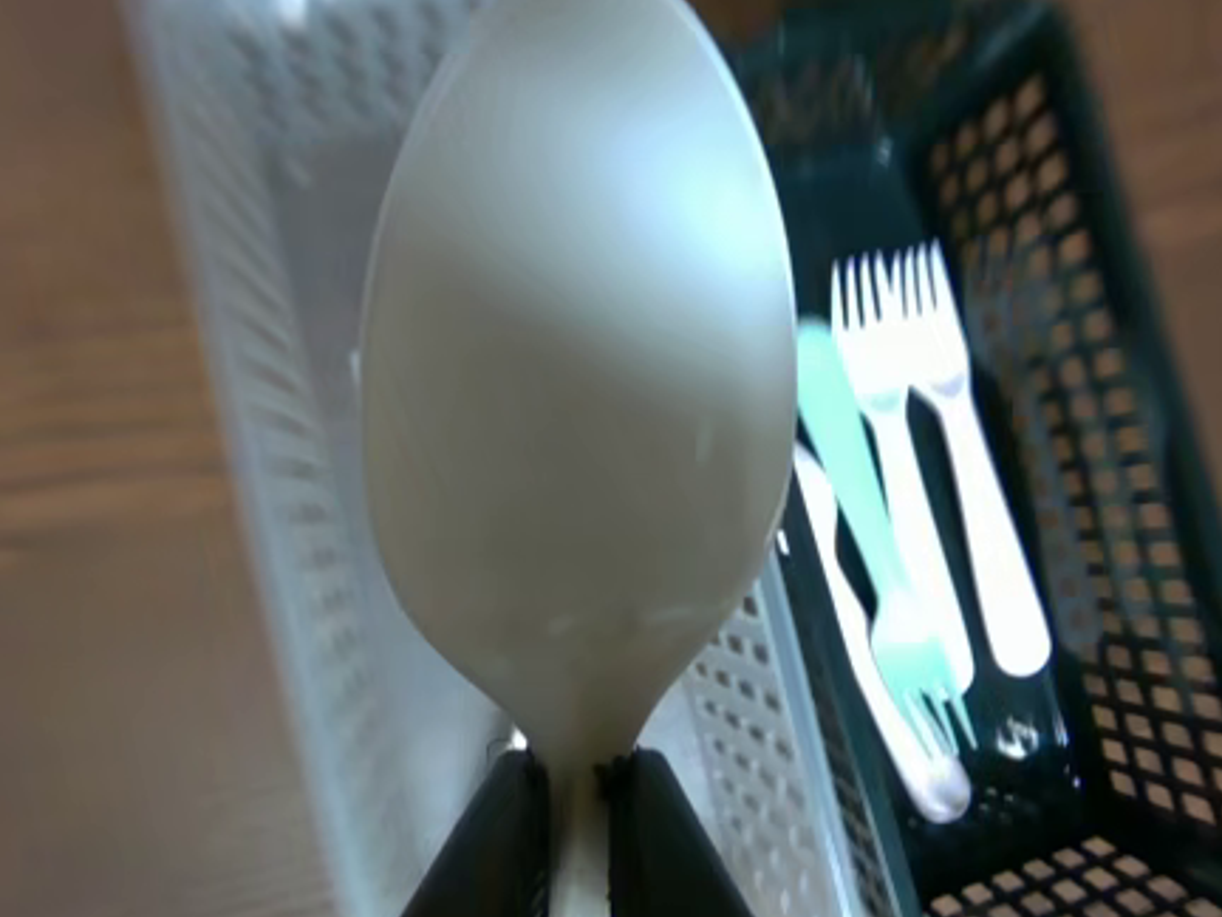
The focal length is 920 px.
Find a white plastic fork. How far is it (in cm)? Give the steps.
Pixel: (934, 329)
Edge pixels: (910, 259), (1029, 676)
Apparent span = √((1029 − 910)² + (676 − 259)²) = 434 px
Physical span ≈ 15.7 cm
Distance from the camera = focal length × physical span / apparent span = 920 × 15.7 / 434 = 33.3 cm
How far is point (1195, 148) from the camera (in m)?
0.367
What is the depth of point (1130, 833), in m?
0.316
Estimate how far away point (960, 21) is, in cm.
26.6
